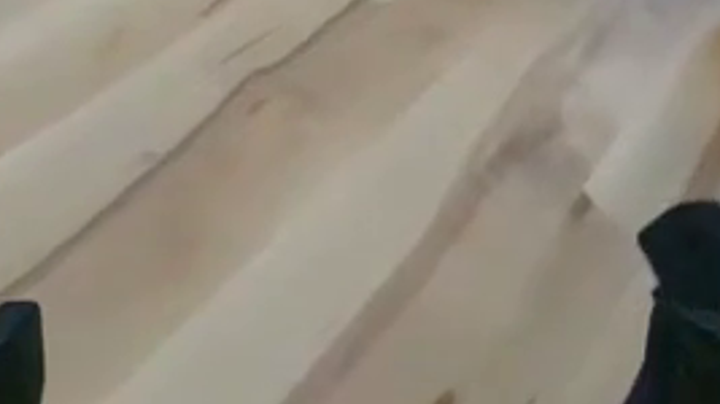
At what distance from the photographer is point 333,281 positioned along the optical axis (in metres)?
0.345

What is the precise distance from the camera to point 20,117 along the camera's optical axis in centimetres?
31.3

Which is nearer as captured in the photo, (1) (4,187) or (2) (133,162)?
(1) (4,187)

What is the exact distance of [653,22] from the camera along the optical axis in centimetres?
55.3

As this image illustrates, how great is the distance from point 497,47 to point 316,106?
0.419 ft

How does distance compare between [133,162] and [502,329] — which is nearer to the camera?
[133,162]

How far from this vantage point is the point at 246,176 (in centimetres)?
35.0

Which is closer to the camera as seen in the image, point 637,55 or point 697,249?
point 697,249

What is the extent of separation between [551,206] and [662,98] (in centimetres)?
13.5

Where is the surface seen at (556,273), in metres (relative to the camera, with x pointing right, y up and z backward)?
(0.087, -0.032, -0.406)

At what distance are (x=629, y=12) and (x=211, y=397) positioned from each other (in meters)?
0.374

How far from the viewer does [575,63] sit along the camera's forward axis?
0.494m

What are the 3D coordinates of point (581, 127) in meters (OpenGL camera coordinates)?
(0.113, 0.039, -0.466)

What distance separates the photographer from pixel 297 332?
0.326 m

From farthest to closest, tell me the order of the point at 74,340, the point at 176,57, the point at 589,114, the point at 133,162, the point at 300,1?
1. the point at 589,114
2. the point at 300,1
3. the point at 176,57
4. the point at 133,162
5. the point at 74,340

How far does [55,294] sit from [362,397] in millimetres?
118

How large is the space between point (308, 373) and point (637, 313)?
0.177 m

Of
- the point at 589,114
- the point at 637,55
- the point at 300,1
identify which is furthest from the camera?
the point at 637,55

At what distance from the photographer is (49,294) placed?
0.287 metres

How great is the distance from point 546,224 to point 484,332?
2.93 inches

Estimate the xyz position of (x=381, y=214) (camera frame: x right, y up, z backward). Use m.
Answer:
(0.008, -0.005, -0.374)

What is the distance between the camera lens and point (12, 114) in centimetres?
31.2

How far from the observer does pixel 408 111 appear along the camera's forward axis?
16.21 inches
